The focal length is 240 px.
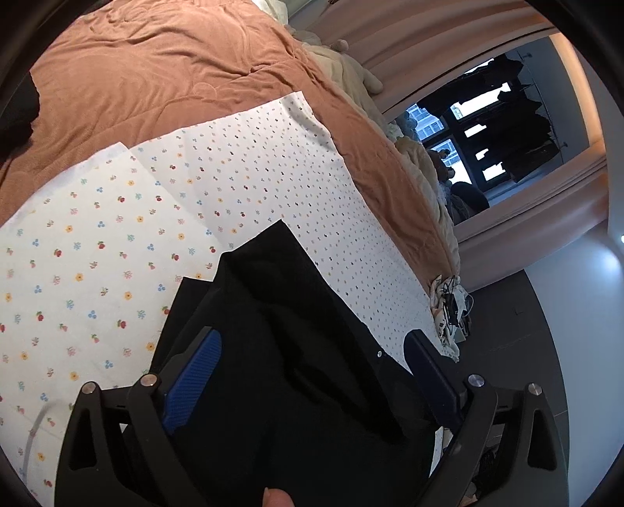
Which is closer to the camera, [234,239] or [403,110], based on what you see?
[234,239]

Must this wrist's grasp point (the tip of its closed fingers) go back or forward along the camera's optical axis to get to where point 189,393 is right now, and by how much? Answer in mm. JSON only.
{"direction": "back", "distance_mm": 58}

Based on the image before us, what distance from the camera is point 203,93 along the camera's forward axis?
346mm

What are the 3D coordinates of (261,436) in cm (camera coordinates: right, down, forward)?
(-4.8, 17.4, 19.2)

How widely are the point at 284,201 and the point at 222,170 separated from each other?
13.1 cm

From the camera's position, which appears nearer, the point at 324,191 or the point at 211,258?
the point at 211,258

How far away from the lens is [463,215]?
1.65 metres

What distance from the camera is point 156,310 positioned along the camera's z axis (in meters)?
0.18

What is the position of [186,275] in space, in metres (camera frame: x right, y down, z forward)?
(-0.124, 0.012, 0.217)

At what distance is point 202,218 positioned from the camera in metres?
0.26

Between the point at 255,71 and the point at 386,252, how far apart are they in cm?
62.4

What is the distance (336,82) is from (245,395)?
0.95 metres

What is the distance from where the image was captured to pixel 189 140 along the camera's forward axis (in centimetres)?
28.6

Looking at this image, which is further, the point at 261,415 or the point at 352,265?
the point at 352,265

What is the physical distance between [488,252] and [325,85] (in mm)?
1695

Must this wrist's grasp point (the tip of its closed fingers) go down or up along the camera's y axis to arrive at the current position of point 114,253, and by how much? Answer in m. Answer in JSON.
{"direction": "up", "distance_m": 0.044}

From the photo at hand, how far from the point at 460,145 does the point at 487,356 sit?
195.4 cm

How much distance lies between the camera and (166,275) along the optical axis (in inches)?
7.87

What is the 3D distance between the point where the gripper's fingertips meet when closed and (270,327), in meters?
0.12

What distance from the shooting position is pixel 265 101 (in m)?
0.47

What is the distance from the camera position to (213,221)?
0.890ft

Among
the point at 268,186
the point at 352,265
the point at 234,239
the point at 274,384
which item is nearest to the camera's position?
the point at 274,384

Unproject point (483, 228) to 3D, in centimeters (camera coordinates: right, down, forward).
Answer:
(122.8, -25.2, 135.1)

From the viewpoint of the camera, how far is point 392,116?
119.7 cm

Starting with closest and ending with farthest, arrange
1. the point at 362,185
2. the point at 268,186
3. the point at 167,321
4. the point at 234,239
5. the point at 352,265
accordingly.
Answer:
1. the point at 167,321
2. the point at 234,239
3. the point at 268,186
4. the point at 352,265
5. the point at 362,185

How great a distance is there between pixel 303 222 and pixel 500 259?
1905 millimetres

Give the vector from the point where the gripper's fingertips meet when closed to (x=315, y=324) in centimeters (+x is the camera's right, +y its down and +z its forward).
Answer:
(0.6, 2.8, 11.2)
